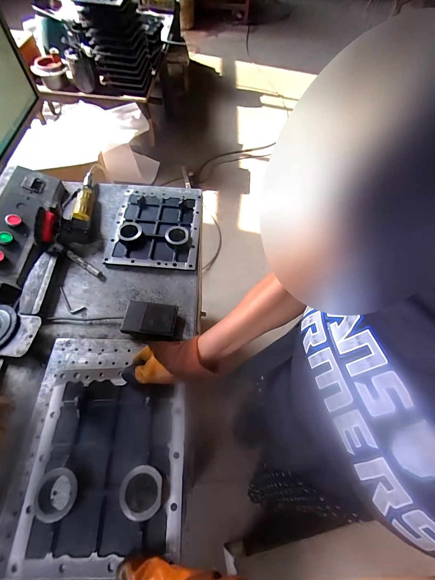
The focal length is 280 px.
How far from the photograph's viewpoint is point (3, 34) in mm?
444

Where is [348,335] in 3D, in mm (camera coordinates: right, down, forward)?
(106, 37, 224)

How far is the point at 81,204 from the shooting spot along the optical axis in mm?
675

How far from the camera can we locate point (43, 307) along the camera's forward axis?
572 mm

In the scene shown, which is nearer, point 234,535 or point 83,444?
point 83,444

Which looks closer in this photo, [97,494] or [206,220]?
[97,494]

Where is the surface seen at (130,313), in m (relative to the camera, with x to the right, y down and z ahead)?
(-0.175, 0.047, 0.560)

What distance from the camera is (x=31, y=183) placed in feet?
2.238

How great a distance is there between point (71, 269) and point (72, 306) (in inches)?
3.74

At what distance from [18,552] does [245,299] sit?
0.430 m

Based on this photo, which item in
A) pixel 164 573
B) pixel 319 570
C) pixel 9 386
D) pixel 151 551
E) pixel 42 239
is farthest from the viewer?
pixel 319 570

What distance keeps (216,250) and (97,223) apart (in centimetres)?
101.4

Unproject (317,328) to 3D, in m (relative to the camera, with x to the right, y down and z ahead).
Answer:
(0.090, 0.034, 0.250)

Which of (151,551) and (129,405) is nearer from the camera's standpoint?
(151,551)

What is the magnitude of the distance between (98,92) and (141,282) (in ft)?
4.409

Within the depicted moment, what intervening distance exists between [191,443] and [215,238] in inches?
43.72

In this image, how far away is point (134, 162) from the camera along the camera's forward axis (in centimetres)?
171.3

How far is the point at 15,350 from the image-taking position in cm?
50.6

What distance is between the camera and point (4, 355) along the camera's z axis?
1.652 ft

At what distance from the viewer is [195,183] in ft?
6.354

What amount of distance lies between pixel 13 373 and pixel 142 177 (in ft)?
5.164

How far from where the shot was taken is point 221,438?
1.059 metres

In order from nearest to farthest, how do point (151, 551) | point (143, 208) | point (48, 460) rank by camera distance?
point (151, 551), point (48, 460), point (143, 208)
